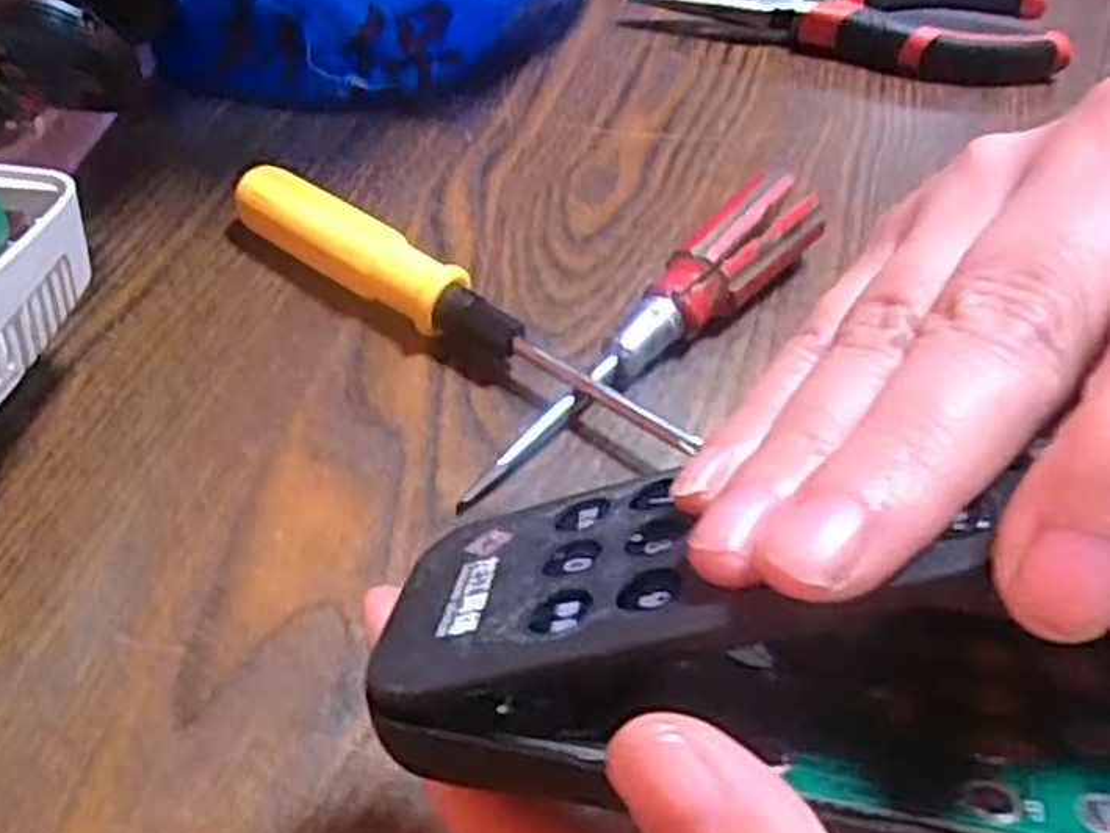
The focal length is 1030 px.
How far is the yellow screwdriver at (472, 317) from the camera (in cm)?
28.4
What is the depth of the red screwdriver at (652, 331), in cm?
27.6
